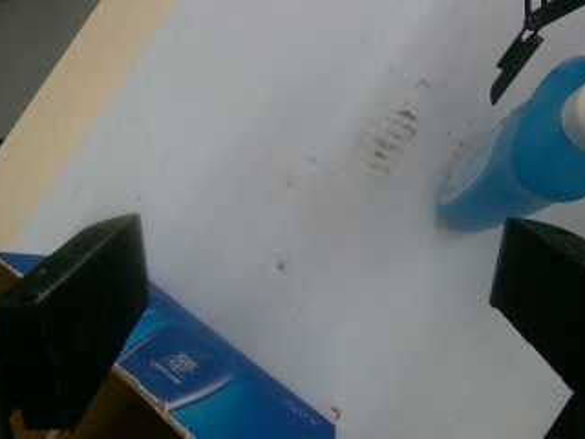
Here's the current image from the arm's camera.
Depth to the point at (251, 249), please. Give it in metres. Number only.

0.369

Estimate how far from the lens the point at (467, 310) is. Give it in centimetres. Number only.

34.4

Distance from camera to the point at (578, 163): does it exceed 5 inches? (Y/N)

Y

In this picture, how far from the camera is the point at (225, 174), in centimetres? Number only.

38.0

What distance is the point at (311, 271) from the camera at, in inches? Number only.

14.2

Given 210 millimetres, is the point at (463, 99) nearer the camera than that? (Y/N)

N

